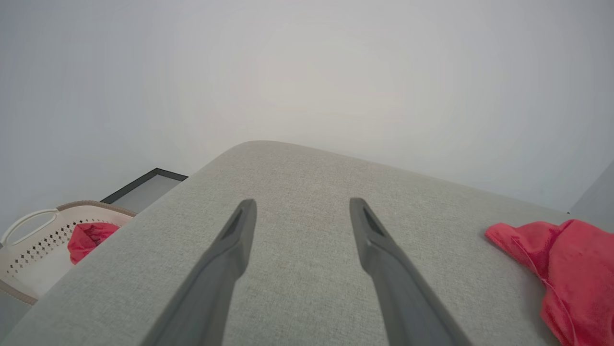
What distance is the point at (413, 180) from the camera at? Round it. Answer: 41 cm
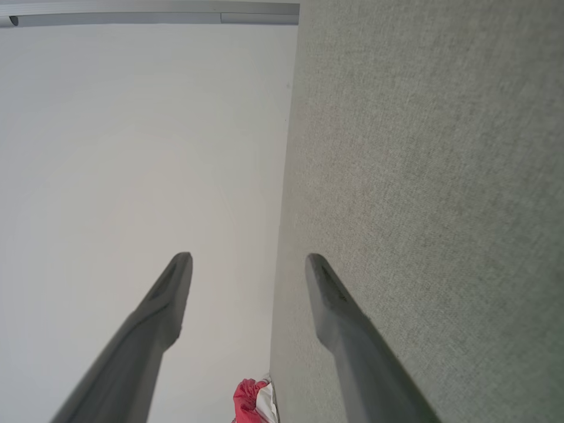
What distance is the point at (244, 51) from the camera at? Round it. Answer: 53 cm
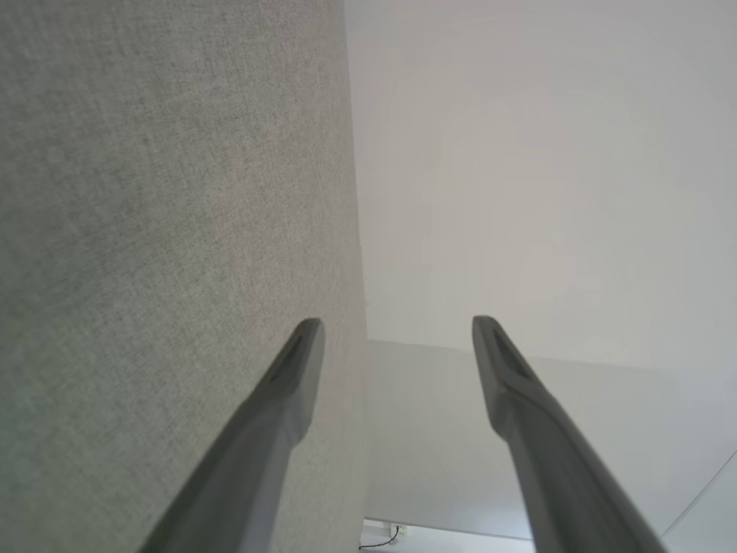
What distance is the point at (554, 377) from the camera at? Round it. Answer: 87 cm
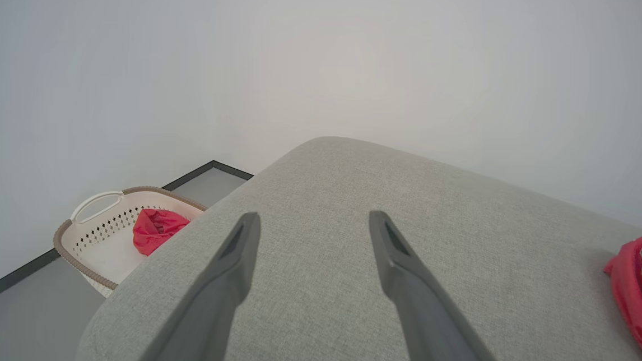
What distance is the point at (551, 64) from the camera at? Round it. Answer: 51 cm
